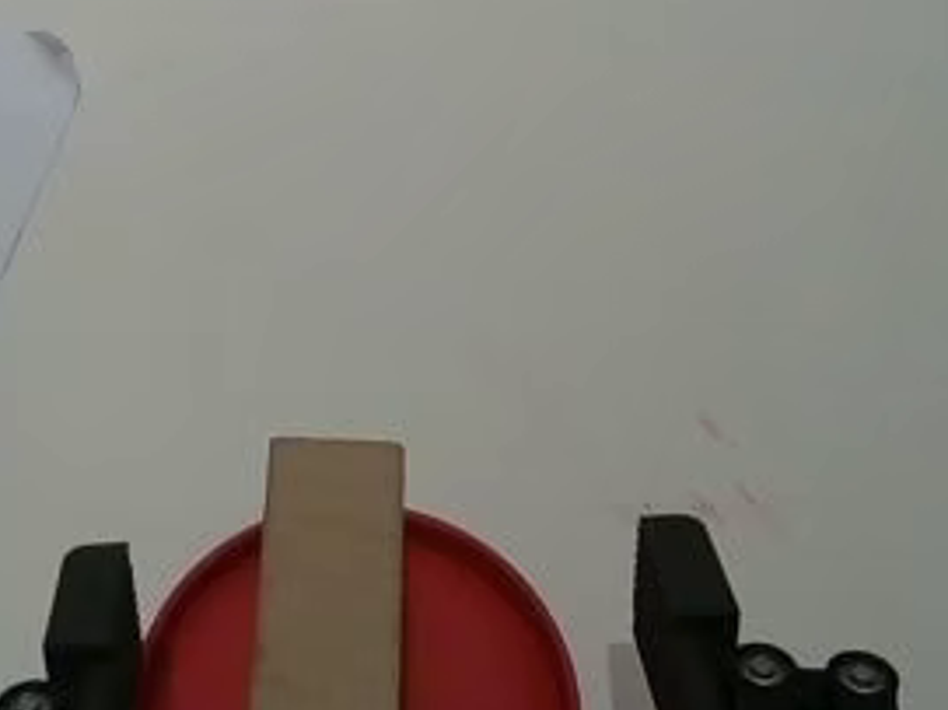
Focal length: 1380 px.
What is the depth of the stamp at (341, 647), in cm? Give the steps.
True span: about 1.8 cm
Edges: (255, 645), (399, 649)
Span in pixels = sqrt((399 - 255)^2 + (649 - 645)^2) = 144 px
Distance from the camera = focal length * true span / span in pixels = 1380 * 1.8 / 144 = 17.2 cm
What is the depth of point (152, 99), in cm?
27.4
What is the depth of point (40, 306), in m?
0.249
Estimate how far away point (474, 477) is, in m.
0.238
